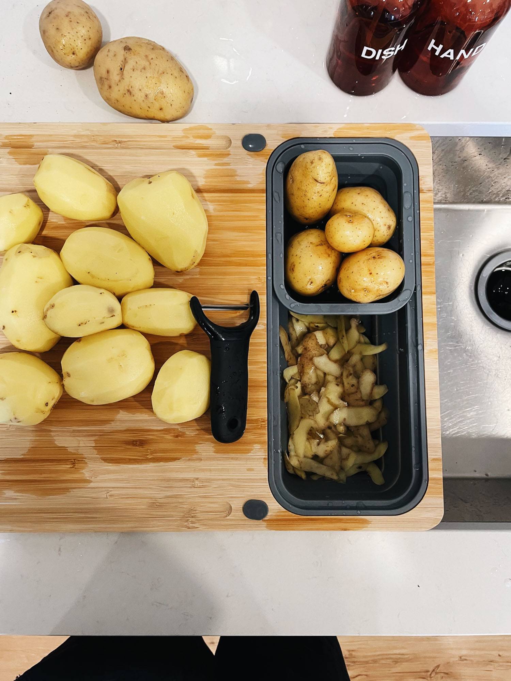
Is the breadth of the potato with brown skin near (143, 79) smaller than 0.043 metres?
no
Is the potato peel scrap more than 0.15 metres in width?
no
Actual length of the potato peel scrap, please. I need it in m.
0.182 metres
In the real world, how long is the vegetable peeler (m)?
0.125 metres
